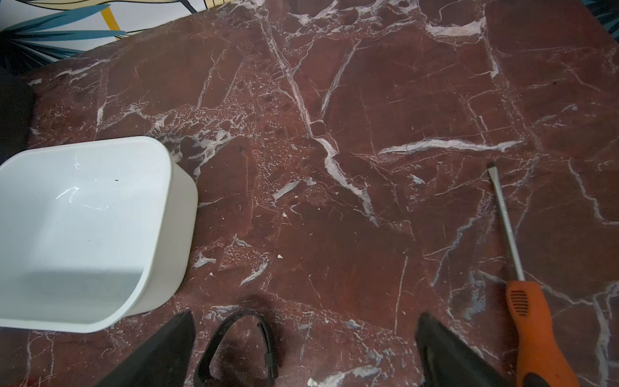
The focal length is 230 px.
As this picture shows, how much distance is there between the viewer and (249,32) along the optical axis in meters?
0.350

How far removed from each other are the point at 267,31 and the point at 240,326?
0.367 meters

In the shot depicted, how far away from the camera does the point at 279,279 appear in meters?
0.223

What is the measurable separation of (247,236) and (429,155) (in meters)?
0.205

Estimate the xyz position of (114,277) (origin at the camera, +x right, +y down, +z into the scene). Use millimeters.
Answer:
(-218, 88, 248)

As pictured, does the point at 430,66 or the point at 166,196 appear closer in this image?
the point at 166,196

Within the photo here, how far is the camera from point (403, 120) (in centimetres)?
25.8

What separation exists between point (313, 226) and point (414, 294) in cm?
10.5

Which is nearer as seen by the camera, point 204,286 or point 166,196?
point 166,196

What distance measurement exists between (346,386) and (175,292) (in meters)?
0.184

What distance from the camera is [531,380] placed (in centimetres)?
15.7

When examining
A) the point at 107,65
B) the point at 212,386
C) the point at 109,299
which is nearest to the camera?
the point at 212,386

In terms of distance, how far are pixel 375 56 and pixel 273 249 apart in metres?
0.252

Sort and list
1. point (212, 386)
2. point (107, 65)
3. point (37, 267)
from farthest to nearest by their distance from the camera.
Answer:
point (107, 65), point (37, 267), point (212, 386)

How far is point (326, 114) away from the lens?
0.909 feet

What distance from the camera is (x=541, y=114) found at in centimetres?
23.5

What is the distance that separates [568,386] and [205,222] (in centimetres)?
30.6

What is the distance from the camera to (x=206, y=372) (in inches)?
7.40

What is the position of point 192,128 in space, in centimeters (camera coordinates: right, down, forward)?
(-15.9, -8.2, 30.5)

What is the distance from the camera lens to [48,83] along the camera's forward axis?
40.0cm

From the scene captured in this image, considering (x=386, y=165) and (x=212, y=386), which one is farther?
(x=386, y=165)

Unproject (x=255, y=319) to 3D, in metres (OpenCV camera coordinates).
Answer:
(-0.051, 0.111, 0.215)

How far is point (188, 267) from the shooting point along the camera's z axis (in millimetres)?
242
